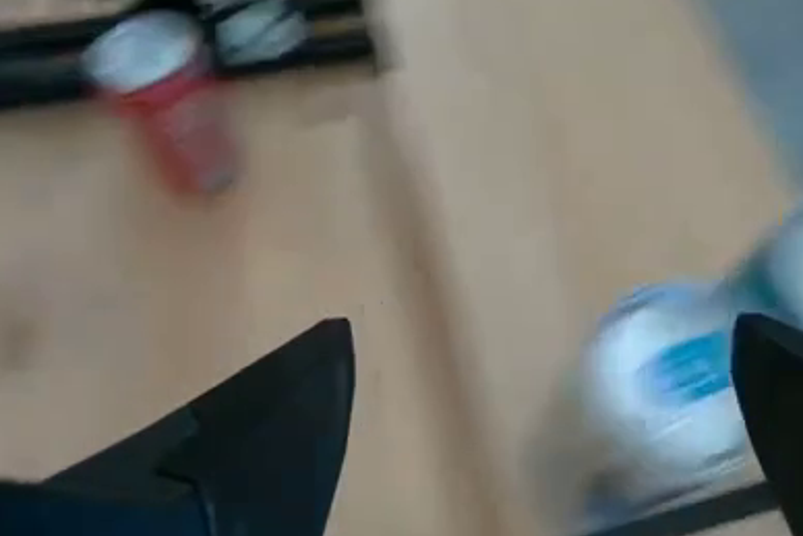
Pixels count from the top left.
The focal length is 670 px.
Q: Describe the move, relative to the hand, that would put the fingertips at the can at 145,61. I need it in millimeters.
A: 212 to the left; 19 up; 324 forward
